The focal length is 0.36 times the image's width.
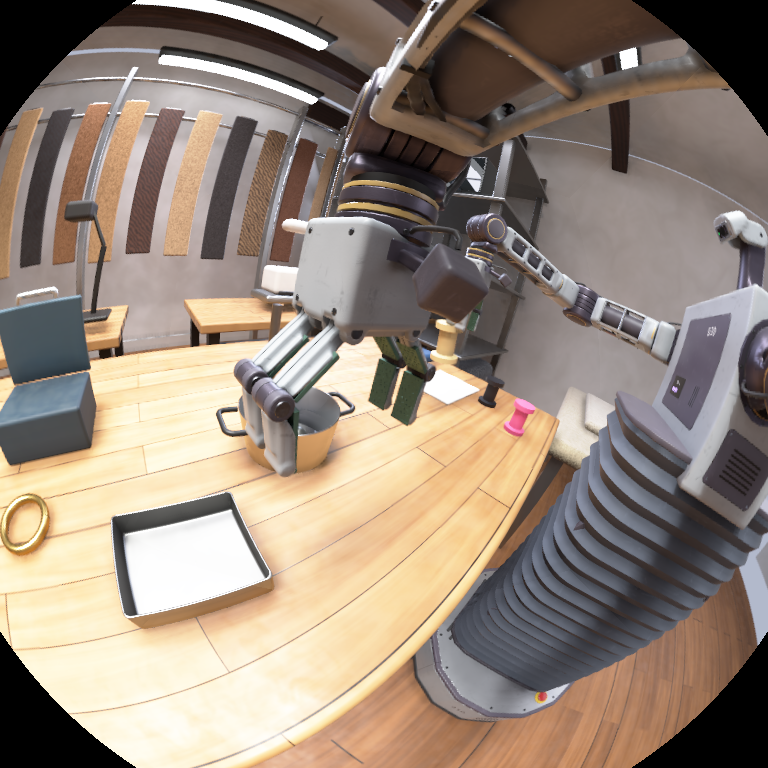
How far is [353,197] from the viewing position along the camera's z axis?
12.7 cm

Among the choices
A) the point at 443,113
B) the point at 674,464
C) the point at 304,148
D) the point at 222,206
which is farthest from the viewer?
the point at 304,148

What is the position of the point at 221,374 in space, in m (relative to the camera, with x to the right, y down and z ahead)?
(-0.445, -0.026, 0.663)

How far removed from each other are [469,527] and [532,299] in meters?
2.779

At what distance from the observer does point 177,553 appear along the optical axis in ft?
0.735

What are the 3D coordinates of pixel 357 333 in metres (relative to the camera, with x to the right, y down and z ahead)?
(-0.014, -0.027, 0.145)

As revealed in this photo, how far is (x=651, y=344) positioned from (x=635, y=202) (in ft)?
8.828

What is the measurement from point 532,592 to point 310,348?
58.1 cm

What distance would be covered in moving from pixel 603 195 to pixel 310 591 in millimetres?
3484

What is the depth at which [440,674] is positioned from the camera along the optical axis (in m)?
0.424

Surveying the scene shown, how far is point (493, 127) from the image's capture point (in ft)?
0.283

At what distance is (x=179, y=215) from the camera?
145.9cm

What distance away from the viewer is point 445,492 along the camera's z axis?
0.469 m

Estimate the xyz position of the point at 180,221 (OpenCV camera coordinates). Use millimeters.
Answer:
(-1617, -1291, 1492)

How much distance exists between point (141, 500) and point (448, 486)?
524mm

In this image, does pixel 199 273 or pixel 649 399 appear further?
pixel 199 273

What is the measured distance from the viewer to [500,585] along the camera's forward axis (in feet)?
1.588

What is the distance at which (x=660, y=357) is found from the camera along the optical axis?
44.0 centimetres

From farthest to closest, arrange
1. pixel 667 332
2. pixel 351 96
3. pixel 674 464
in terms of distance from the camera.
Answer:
pixel 351 96 → pixel 667 332 → pixel 674 464

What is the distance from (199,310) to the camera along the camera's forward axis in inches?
49.89

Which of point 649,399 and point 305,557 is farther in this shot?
point 649,399

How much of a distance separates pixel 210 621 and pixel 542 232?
3352mm

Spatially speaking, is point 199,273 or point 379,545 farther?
point 199,273
